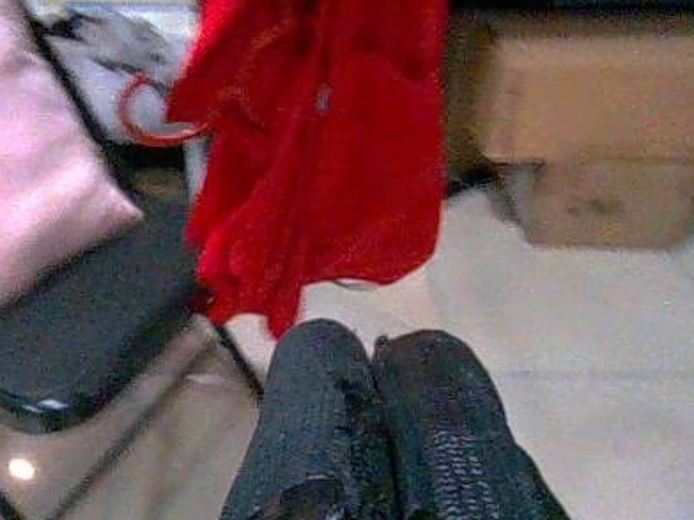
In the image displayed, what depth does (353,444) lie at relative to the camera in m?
0.067

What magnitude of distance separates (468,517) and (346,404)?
0.057ft

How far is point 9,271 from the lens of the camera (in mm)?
777

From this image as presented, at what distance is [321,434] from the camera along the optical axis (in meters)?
0.067

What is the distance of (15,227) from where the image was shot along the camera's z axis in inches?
30.57

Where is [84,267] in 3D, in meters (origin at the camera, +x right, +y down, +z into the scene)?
(-0.318, 0.010, 0.850)

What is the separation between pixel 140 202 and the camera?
37.71 inches

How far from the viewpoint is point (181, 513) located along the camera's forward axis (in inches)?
38.75

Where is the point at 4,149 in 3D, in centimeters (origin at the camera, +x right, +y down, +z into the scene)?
(-37.2, -11.9, 76.6)

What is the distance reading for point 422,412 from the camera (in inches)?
2.80

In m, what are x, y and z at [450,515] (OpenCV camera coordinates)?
(0.009, 0.022, 0.061)

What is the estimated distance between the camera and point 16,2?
0.822 meters

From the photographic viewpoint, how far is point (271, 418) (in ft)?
0.241
